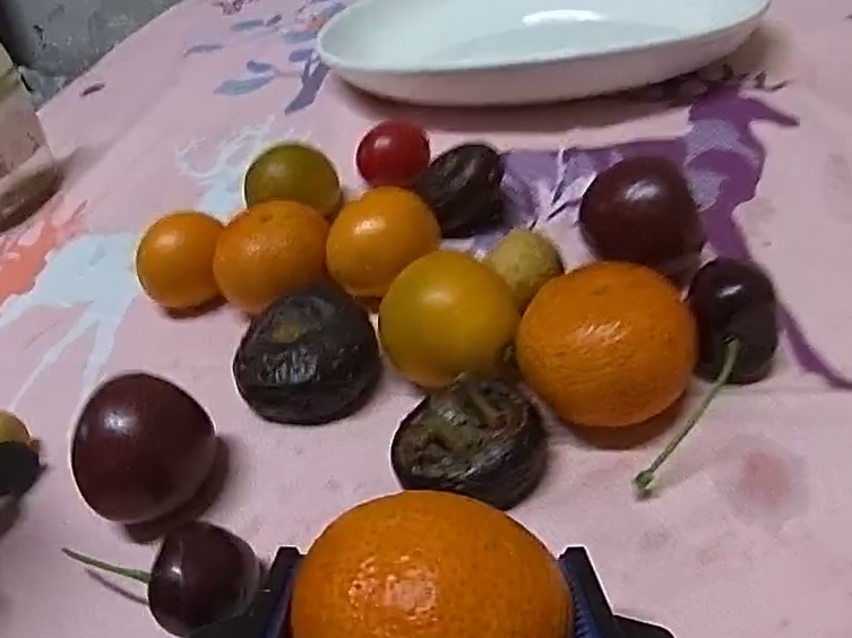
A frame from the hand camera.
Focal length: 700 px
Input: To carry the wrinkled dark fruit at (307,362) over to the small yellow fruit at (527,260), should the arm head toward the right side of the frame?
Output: yes
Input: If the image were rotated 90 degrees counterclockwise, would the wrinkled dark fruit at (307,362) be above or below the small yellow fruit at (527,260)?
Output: below
